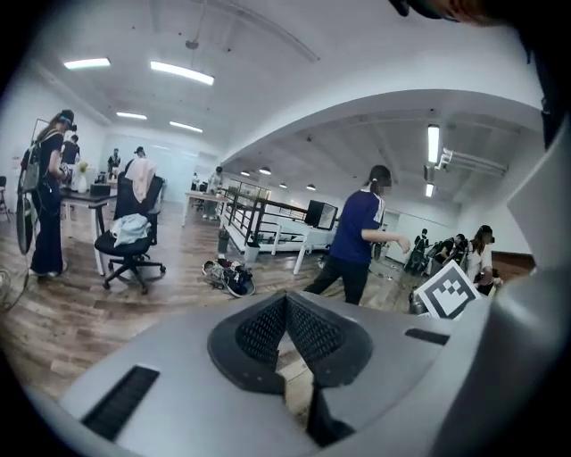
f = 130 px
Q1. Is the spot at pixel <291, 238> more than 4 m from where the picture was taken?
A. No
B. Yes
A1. A.

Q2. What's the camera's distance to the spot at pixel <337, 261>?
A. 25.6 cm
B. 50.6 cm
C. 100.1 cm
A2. C.

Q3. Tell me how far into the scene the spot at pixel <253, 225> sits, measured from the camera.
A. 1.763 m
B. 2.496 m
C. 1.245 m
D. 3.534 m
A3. B.

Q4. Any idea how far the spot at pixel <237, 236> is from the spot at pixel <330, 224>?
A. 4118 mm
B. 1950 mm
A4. B.

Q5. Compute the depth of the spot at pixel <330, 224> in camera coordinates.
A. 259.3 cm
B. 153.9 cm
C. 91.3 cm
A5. A.

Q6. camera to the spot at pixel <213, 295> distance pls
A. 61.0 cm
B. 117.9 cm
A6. B.

